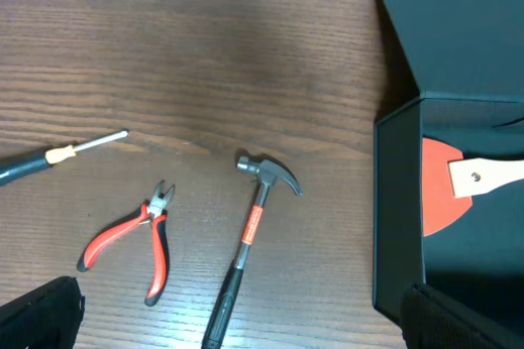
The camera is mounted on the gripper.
Straight-line from the fingertips, is the hammer at x=268, y=171 at most 0.36 m away?
A: Yes B: No
=> A
To get the hammer at x=268, y=171 over to the red-handled pliers at x=149, y=213, would it have to go right or left in the image?
A: right B: left
=> B
